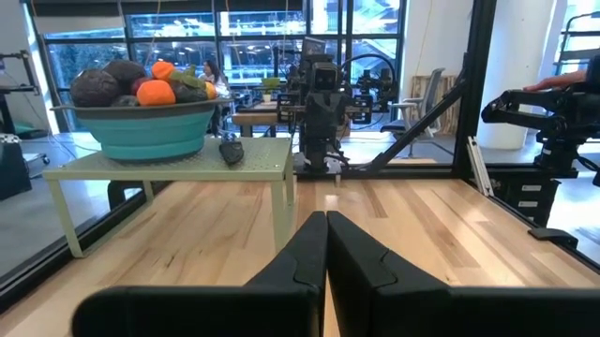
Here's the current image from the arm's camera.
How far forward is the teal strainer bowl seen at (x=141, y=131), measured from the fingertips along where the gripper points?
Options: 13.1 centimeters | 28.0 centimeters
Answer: 28.0 centimeters
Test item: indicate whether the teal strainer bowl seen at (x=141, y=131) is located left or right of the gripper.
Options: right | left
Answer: left
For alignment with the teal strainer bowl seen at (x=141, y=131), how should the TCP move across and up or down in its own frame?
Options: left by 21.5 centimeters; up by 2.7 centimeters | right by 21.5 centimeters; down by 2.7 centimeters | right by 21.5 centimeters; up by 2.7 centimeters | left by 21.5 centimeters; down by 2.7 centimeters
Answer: left by 21.5 centimeters; down by 2.7 centimeters
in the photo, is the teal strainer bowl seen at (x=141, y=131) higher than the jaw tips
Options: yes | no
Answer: yes
